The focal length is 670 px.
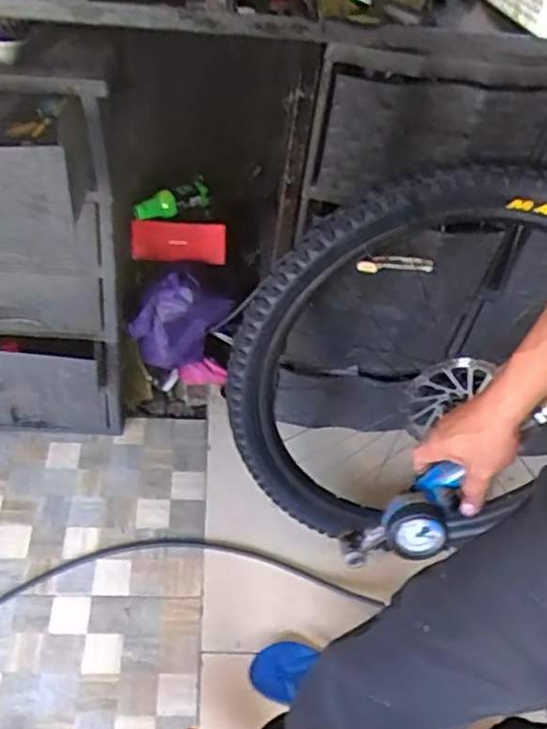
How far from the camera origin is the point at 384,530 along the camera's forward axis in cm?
70.9

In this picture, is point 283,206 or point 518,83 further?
point 283,206

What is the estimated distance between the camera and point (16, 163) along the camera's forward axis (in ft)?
2.601

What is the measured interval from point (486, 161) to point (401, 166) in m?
0.118

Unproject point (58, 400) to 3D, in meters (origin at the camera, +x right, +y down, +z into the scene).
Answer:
(-0.422, 0.072, 1.293)

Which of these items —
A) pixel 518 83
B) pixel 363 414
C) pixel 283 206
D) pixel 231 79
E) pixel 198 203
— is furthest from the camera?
pixel 198 203

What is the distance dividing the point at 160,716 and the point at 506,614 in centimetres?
73.5

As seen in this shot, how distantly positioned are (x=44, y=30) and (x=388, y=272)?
23.73 inches

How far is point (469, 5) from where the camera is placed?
0.950m

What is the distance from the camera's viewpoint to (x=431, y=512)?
67.8 centimetres

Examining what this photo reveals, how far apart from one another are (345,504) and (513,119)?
27.40 inches

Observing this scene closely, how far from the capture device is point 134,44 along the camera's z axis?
1018mm

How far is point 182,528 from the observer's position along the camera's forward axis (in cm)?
130.0

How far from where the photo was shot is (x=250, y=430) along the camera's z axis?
3.701 ft

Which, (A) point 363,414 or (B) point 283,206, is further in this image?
(A) point 363,414

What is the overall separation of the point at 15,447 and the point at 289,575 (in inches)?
24.43

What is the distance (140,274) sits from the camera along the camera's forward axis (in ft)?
4.510

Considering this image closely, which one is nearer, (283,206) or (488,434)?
(488,434)

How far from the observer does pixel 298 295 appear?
1.004 meters

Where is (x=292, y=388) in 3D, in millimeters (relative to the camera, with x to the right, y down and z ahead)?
(37, 49, 1335)

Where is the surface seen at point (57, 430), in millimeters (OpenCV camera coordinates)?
(-459, 141, 1399)

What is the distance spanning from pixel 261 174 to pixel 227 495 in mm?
693

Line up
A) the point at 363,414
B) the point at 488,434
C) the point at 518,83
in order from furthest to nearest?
the point at 363,414 → the point at 518,83 → the point at 488,434
